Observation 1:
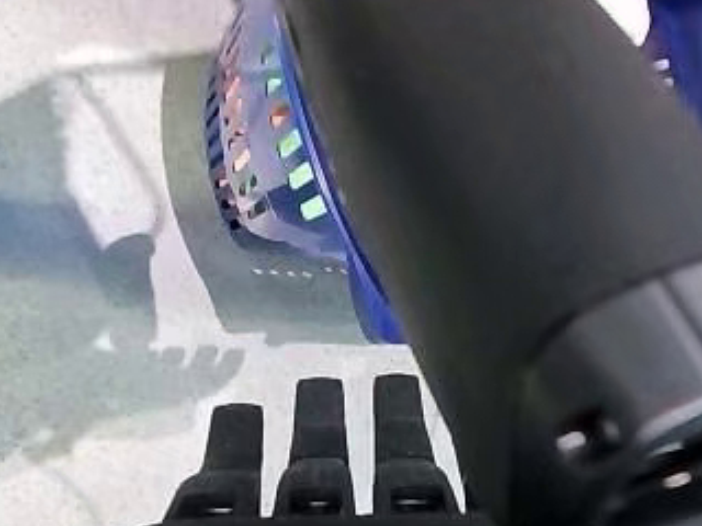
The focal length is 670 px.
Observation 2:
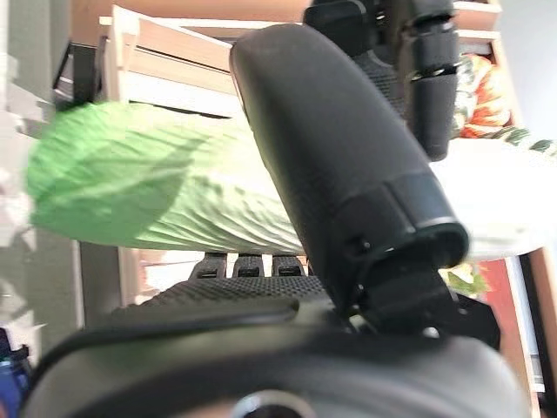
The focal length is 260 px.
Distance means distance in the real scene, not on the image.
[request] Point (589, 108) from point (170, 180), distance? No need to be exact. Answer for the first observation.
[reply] 0.50 m
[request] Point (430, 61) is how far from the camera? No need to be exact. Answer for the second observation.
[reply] 0.13 m
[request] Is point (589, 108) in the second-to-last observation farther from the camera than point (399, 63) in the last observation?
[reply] no
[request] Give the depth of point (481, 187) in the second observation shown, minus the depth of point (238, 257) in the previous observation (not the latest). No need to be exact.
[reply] -0.41 m
